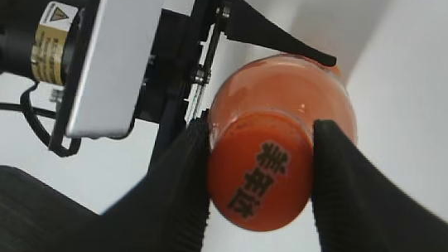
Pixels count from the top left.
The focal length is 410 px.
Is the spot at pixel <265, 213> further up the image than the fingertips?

no

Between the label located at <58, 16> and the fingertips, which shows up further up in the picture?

the label located at <58, 16>

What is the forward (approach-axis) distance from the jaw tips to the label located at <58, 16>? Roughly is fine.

11 centimeters

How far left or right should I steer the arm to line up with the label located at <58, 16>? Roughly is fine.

10 centimeters to the left

